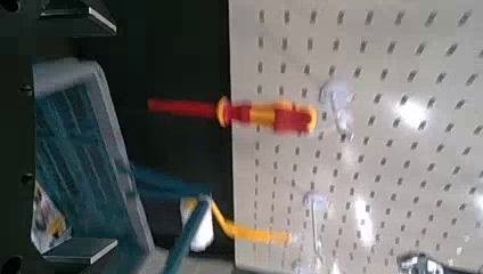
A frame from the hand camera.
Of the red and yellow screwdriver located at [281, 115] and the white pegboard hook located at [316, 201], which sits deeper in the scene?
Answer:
The white pegboard hook is further.
